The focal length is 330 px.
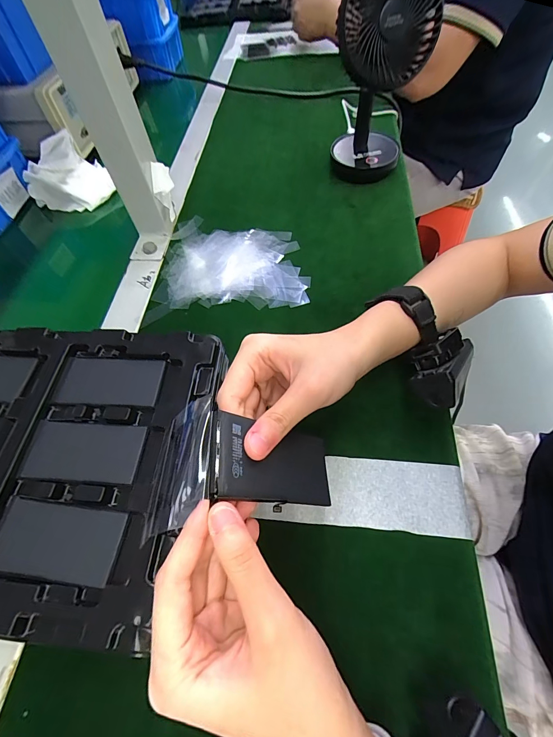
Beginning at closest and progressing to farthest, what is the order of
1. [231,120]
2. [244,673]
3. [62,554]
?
[244,673] → [62,554] → [231,120]

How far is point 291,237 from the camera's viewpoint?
1.319 ft

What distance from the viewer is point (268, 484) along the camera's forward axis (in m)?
0.183

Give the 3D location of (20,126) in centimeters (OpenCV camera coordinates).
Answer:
(-36.9, -34.9, 47.8)

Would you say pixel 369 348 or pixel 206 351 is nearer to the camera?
pixel 369 348

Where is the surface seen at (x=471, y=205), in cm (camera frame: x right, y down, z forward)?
(61.3, -51.4, 104.3)

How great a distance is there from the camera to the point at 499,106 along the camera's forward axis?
0.893 m

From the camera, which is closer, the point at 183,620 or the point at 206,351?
the point at 183,620

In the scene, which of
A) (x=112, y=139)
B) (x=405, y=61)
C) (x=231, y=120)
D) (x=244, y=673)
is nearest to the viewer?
(x=244, y=673)

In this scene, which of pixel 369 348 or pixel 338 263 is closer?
pixel 369 348

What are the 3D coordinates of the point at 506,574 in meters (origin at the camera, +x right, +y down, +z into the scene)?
(0.271, 0.242, 0.391)

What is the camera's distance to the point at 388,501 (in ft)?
0.824

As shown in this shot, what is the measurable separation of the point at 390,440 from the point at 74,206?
1.710 ft

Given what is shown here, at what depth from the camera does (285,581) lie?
0.227m

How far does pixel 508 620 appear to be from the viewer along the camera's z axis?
0.363 m

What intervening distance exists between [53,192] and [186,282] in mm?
272

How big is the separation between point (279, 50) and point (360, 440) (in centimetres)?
105.4

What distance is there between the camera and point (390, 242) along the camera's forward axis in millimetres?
399

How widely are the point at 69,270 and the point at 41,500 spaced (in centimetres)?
48.4

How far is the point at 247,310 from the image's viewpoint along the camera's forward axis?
354mm

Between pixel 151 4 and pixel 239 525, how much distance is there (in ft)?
2.820

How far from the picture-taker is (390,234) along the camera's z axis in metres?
0.405

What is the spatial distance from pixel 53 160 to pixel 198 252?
0.277 metres
